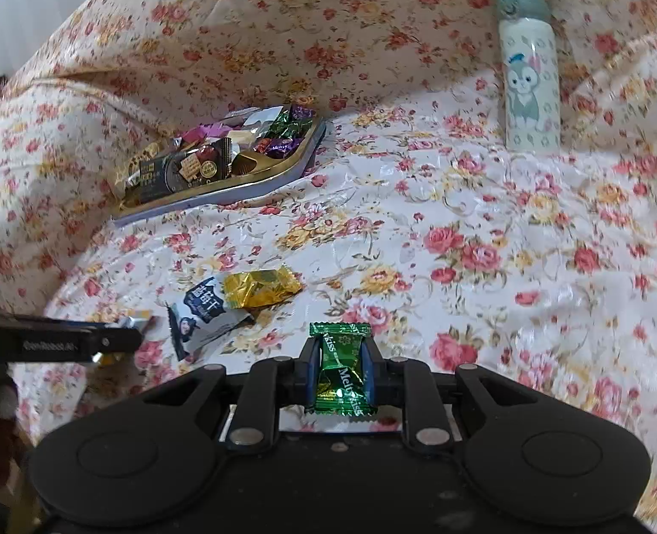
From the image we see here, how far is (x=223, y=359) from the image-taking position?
0.639 feet

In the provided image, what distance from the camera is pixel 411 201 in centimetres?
25.3

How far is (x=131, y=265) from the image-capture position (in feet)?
1.022

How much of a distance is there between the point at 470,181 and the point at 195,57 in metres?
0.398

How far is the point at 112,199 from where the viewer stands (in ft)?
1.423

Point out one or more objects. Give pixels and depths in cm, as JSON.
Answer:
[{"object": "tray", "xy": [265, 176], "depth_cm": 30.0}, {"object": "green Meltykiss candy", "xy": [340, 372], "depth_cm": 12.5}]

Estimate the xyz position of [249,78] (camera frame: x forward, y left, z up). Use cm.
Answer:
(39.7, 11.9, 27.5)

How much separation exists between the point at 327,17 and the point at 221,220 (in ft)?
0.888

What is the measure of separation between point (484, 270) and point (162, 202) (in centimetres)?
34.3

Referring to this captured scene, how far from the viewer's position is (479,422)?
0.062 metres

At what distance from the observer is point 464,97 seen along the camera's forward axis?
341mm

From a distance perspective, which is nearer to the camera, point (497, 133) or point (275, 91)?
point (497, 133)

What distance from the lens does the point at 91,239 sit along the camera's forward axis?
401 mm

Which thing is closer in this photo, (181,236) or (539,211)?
(539,211)

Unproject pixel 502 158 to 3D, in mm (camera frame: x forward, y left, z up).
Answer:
(250, -159, 101)

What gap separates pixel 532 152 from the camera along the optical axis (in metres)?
0.262

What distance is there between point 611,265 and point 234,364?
264 millimetres
